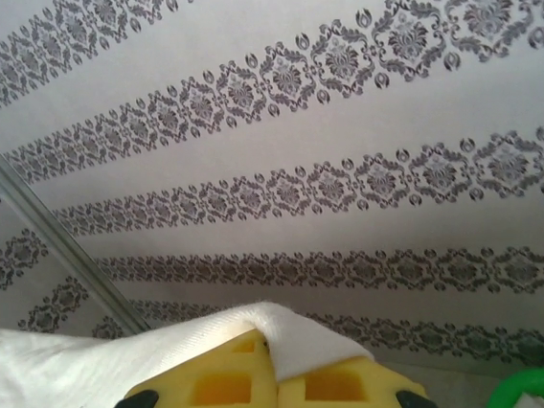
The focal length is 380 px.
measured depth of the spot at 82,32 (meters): 0.451
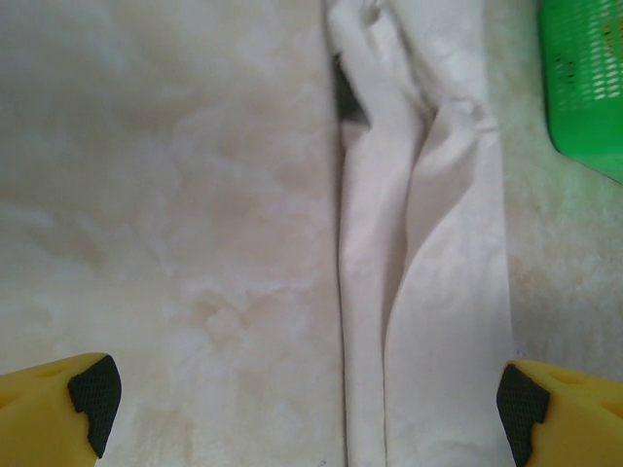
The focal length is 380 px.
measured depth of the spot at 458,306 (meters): 0.297
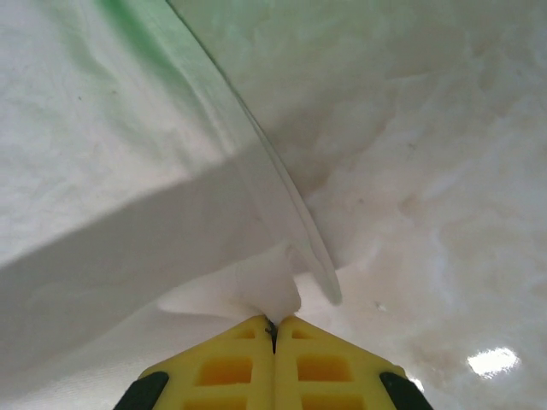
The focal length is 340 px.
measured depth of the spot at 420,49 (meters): 0.177
